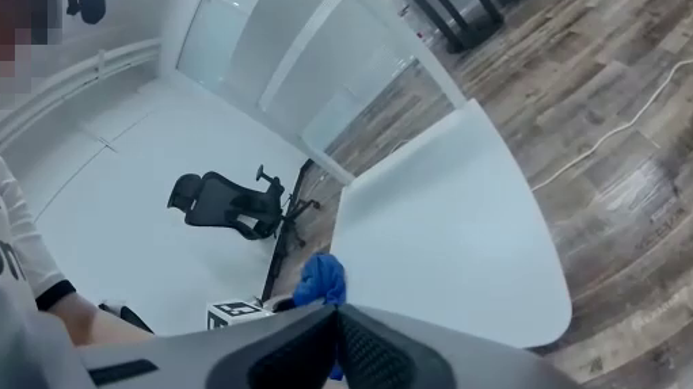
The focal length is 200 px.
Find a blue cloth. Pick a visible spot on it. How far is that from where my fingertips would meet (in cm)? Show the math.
Where the fingertips would meet: pixel (328, 301), depth ~ 10.7 cm
Blue cloth: pixel (324, 279), depth ~ 36.6 cm
Ahead = object depth - fingertip depth = 36.6 - 10.7 = 25.9 cm
Right of the fingertips ~ -2.3 cm
Down from the fingertips ~ 8.4 cm
Total distance = sqrt(ahead**2 + right**2 + down**2) = sqrt(25.9**2 + (-2.3)**2 + 8.4**2) = 27.3 cm
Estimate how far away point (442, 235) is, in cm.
26.2
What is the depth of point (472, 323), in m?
0.174
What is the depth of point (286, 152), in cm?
287.0
